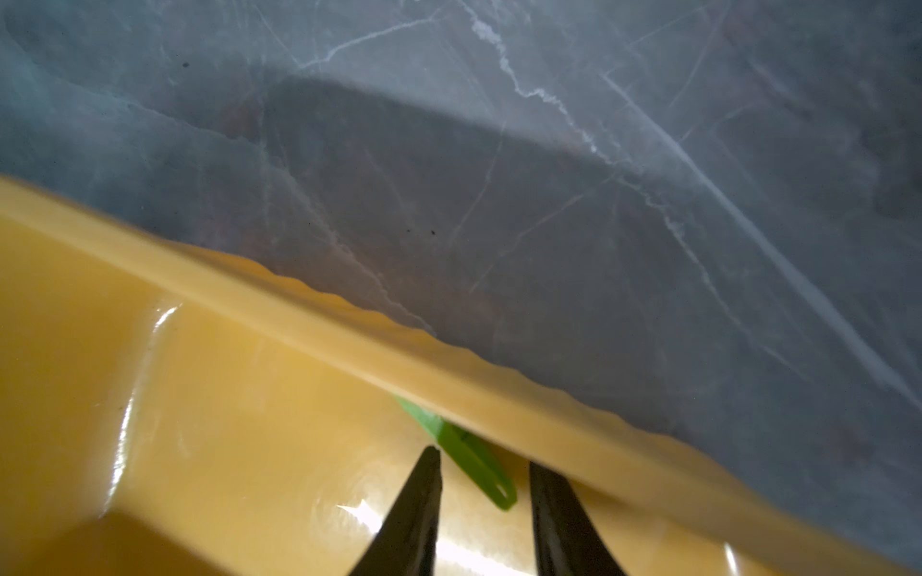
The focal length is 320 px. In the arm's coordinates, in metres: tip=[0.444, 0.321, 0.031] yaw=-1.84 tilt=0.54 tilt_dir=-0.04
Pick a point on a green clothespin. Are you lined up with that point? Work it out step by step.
Green clothespin: pixel (459, 442)
Going straight down, the gripper lands at: (478, 456)
Offset right in the picture ≈ -0.005 m
Offset up in the picture ≈ 0.004 m
Picture right, in the arm's axes = (cos(yaw), sin(yaw)) = (cos(-1.84), sin(-1.84)) = (-0.266, -0.964)
Picture up, in the arm's axes = (-sin(yaw), cos(yaw)) = (0.964, -0.266)
Move = offset right × picture right + offset up × picture up = -0.005 × (-0.266, -0.964) + 0.004 × (0.964, -0.266) = (0.005, 0.004) m
Goal = tip + move = (0.444, 0.321) + (0.005, 0.004) = (0.449, 0.325) m
Length of the move = √(0.005² + 0.004²) = 0.006 m
Lined up (within 0.02 m)? 0.006 < 0.02, so yes
